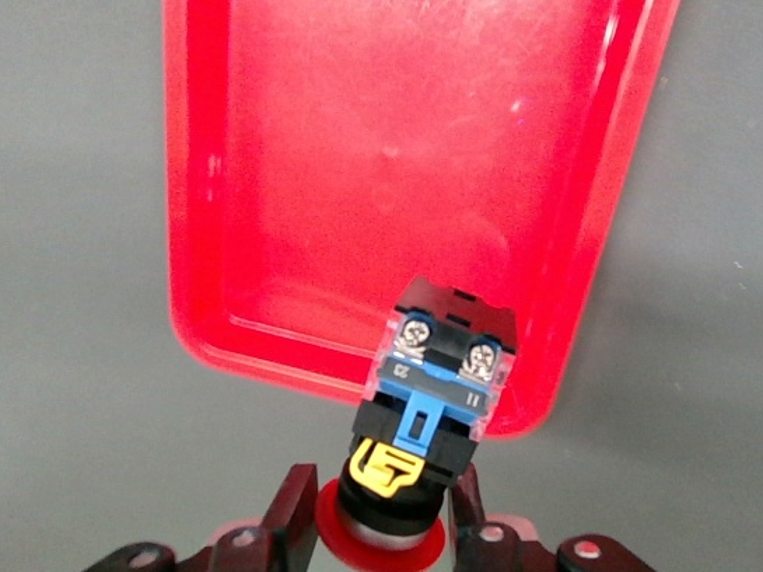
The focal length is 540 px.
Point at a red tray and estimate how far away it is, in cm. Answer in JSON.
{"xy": [380, 129], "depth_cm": 32.7}
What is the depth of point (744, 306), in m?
0.325
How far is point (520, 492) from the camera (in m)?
0.404
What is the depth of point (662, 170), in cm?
30.6
